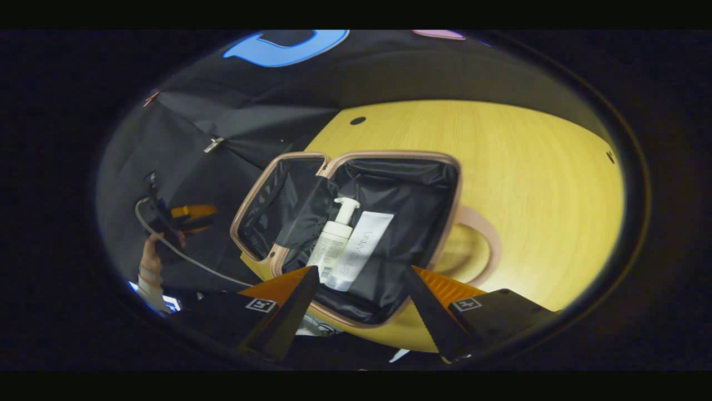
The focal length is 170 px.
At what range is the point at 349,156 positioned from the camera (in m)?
0.298

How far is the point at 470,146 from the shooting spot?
0.848ft

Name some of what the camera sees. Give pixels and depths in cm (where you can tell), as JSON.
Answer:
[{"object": "looped pink handle", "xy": [484, 245]}, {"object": "white pump bottle", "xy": [334, 239], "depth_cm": 28.1}, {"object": "yellow wooden table", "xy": [534, 184]}, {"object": "flat white tube", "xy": [360, 250]}]

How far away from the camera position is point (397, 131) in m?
0.374

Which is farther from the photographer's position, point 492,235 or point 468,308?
point 492,235

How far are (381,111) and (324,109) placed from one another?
18.8 cm

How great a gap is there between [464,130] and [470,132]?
0.017 meters

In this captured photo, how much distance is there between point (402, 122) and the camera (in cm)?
37.7

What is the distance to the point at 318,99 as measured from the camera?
389 mm

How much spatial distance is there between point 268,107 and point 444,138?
1.618ft

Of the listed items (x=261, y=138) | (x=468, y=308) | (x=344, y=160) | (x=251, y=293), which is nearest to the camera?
(x=468, y=308)

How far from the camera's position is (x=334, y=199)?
12.60 inches

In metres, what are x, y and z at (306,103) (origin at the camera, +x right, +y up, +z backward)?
(-0.156, 0.388, -0.389)

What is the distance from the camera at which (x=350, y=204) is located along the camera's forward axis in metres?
0.299

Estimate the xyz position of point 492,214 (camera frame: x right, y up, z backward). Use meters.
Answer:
(0.224, -0.001, -0.206)

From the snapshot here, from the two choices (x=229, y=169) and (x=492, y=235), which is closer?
(x=492, y=235)

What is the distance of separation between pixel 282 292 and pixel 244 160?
59.9cm

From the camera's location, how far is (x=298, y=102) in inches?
14.70
